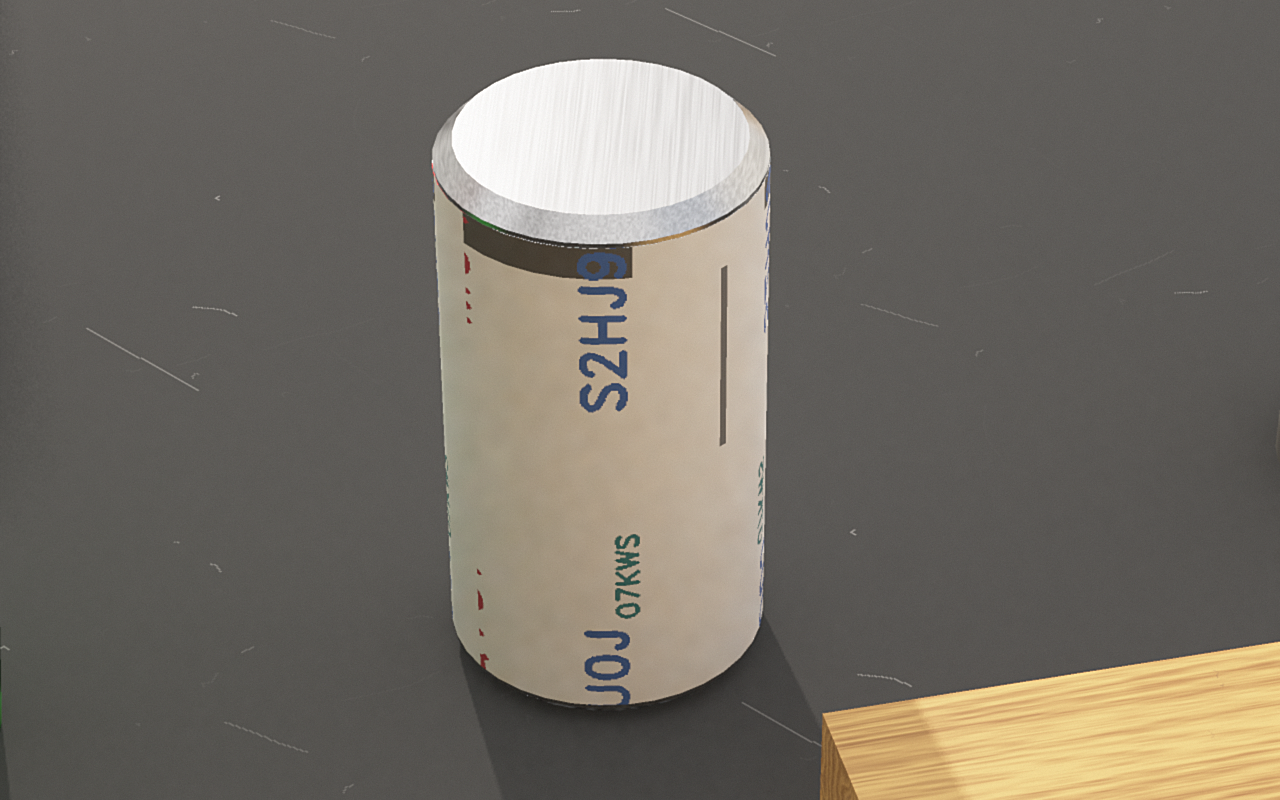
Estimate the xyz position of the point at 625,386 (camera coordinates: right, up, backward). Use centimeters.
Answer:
(-0.3, 0.3, -70.9)

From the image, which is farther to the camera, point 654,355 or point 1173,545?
point 1173,545

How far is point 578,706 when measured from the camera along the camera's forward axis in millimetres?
756

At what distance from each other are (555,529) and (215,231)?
21.3cm

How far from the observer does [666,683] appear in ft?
2.48

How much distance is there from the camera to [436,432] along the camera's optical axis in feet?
2.76

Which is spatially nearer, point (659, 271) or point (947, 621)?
point (659, 271)

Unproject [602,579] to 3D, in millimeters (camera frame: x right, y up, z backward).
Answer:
(-8, -36, -736)

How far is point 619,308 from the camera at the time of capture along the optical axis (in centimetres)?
69.8

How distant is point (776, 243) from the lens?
90.6 centimetres

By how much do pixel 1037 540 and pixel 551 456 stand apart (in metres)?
0.14

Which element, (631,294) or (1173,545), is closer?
(631,294)

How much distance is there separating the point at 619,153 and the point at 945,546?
145 millimetres

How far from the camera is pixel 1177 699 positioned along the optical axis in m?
0.69

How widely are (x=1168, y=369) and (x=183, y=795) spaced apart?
262mm

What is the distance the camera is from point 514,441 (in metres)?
0.72

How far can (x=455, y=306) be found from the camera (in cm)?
71.8
